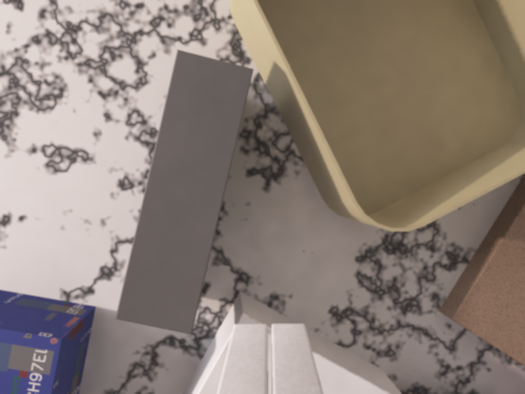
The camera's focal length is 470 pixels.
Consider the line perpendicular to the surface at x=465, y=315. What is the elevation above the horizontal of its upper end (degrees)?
90
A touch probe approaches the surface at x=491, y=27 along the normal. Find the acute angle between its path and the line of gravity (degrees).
90
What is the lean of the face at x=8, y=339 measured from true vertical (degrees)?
90
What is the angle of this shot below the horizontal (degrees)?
85
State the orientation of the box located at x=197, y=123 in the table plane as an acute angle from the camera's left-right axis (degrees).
77
